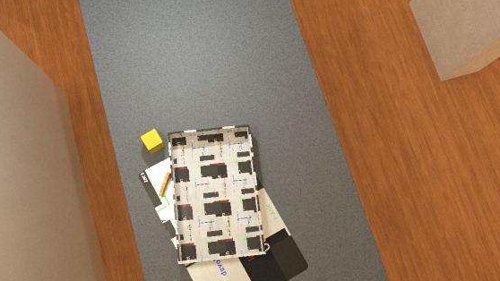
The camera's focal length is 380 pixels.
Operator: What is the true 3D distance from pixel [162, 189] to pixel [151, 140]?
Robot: 120 millimetres.
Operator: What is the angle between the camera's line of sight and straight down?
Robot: 16 degrees.
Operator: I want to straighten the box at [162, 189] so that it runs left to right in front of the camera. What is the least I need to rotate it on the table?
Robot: 73 degrees.
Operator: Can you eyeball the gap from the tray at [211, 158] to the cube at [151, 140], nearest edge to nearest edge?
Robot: 13 millimetres.
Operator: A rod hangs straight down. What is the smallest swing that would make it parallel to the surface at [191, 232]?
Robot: 90 degrees.
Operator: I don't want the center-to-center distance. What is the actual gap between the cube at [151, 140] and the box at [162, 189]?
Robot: 63 millimetres.
